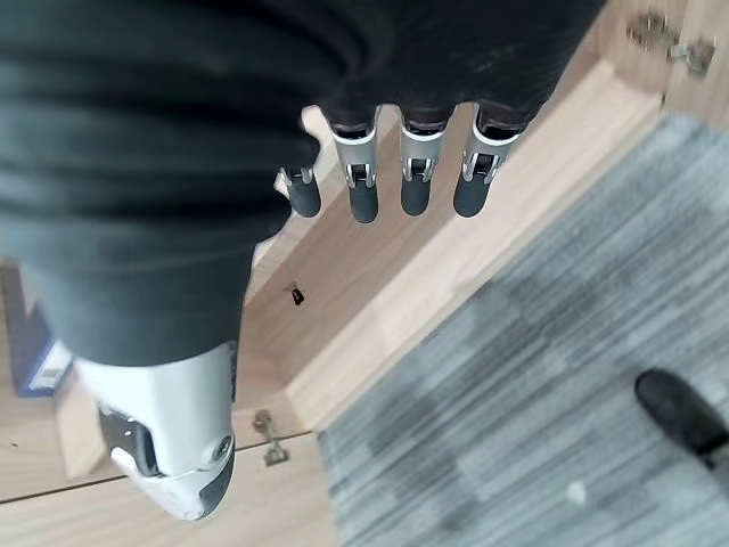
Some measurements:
The estimated depth of the spot at pixel (234,287) from the camera is 63 mm.
Along the camera's viewing axis, the spot at pixel (70,376) is 448 mm out.
The z-distance from the camera to the spot at pixel (483,238) is 584 mm.
Between the spot at pixel (234,287) and the spot at pixel (485,427), the distance is 637 mm.
The distance of the spot at pixel (483,238) from the spot at pixel (428,311) is about 151 mm.
